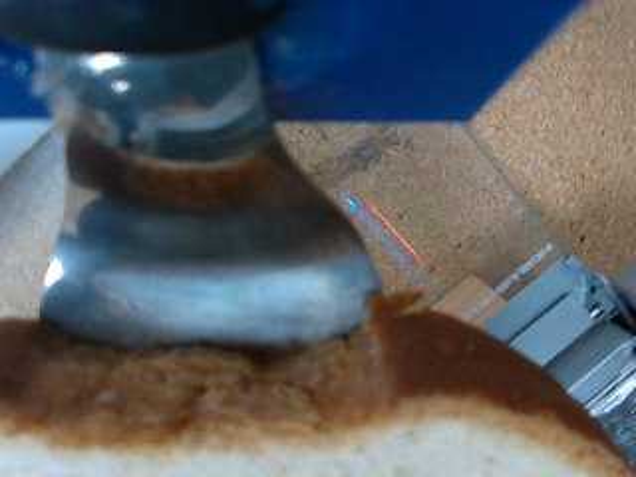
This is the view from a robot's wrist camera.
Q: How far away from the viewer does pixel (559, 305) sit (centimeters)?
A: Maybe 19.6 cm.
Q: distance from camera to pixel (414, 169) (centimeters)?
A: Roughly 24.8 cm from the viewpoint.
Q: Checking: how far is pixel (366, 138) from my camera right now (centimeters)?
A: 24.2 cm or so.
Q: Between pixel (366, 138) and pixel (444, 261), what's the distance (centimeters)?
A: ~6.4 cm
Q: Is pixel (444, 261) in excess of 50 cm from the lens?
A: no
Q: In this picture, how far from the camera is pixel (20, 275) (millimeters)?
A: Approximately 234 mm.
